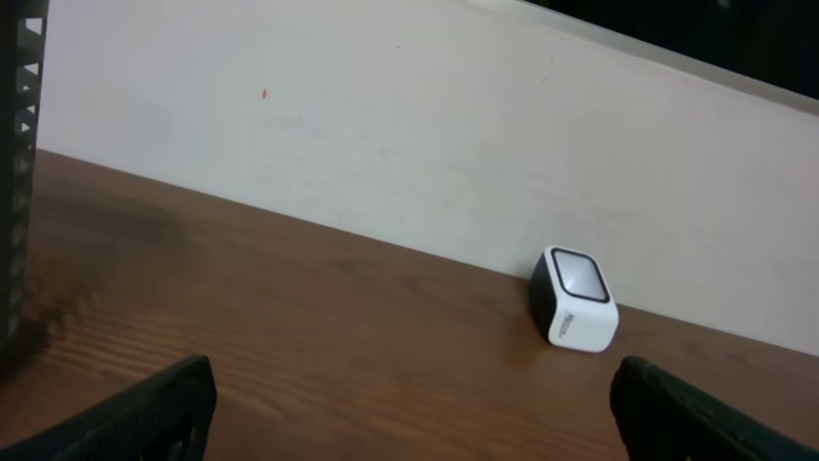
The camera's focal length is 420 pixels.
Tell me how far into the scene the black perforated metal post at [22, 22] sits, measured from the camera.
20.1 cm.
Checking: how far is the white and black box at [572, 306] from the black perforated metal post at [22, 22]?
51.8 cm.
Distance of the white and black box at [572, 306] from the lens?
49.5 cm.
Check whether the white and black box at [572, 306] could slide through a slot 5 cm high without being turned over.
No.
